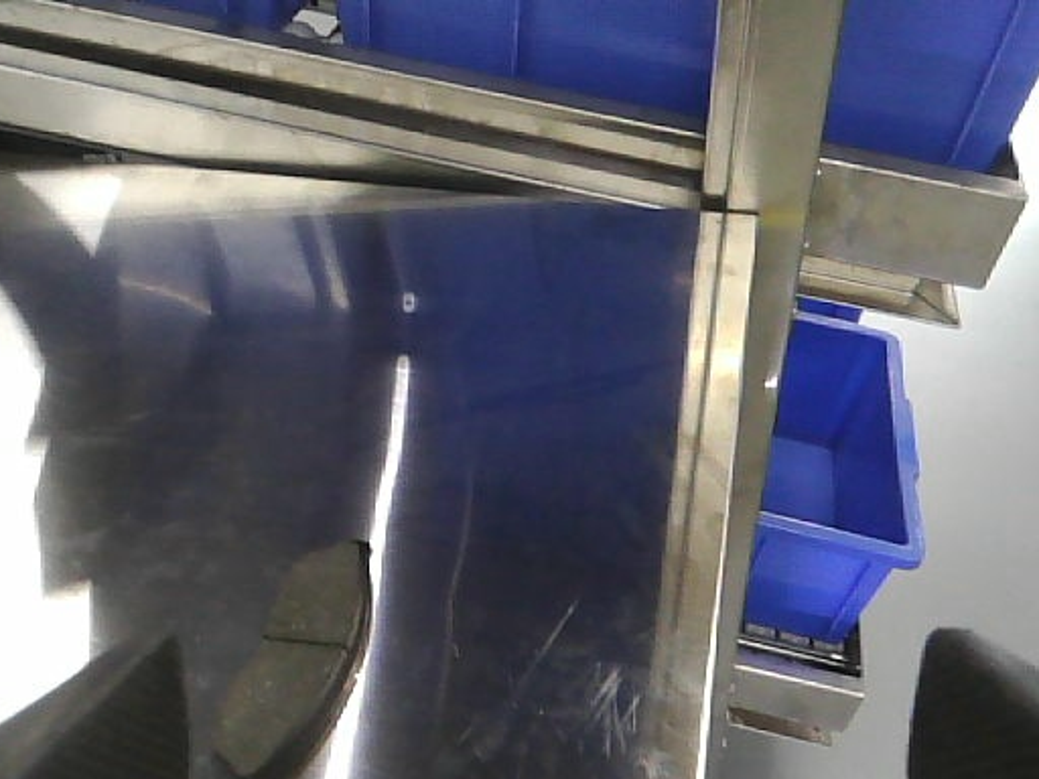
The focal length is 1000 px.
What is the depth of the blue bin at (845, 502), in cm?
118.7
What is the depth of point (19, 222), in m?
0.610
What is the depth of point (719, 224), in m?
0.591
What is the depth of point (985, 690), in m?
0.103
